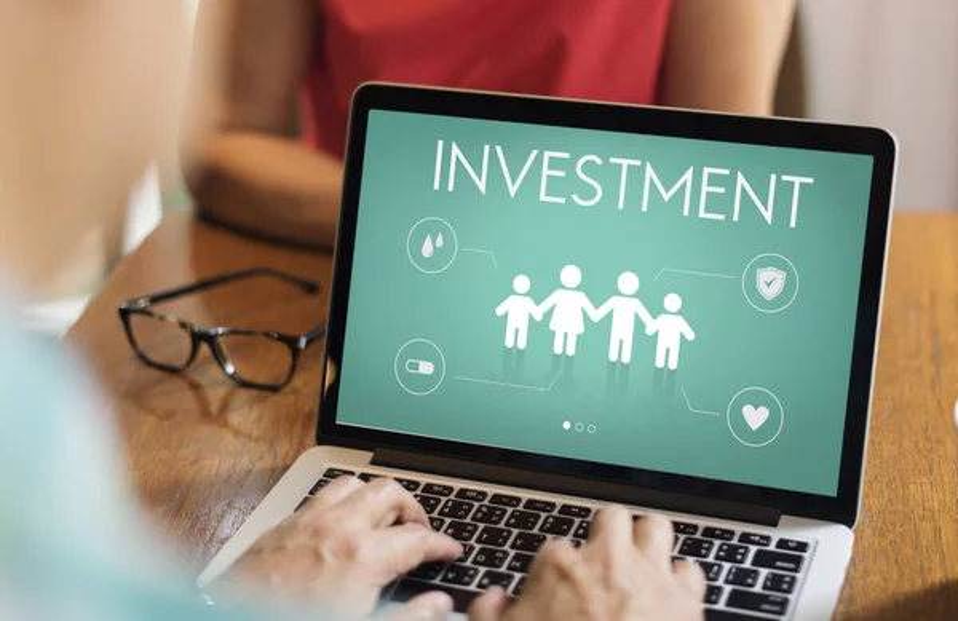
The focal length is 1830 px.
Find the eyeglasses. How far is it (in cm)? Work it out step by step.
Pixel: (222, 342)
Endpoints: (123, 324), (321, 337)
Size in pixels = sqrt((321 - 123)**2 + (337 - 324)**2) = 198 px
True size ~ 13.5 cm
Distance = focal length * true size / size in pixels = 1830 * 13.5 / 198 = 124.8 cm
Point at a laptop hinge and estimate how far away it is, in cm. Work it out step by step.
Pixel: (577, 487)
Endpoints: (376, 455), (781, 516)
Size in pixels = sqrt((781 - 376)**2 + (516 - 455)**2) = 410 px
True size ~ 23.2 cm
Distance = focal length * true size / size in pixels = 1830 * 23.2 / 410 = 103.6 cm
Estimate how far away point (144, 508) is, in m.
1.05
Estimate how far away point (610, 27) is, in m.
1.57
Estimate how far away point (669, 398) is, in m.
1.03
